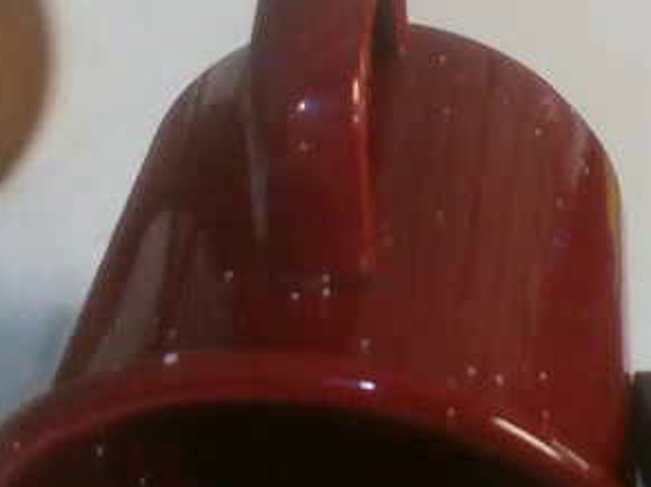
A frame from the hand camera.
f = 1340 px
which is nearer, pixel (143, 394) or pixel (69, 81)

Pixel (143, 394).

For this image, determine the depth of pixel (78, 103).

18.3 inches.

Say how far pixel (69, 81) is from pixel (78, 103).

0.3 inches.

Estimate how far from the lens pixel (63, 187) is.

18.0 inches.

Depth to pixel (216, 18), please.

19.4 inches.

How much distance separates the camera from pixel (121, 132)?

18.5 inches.

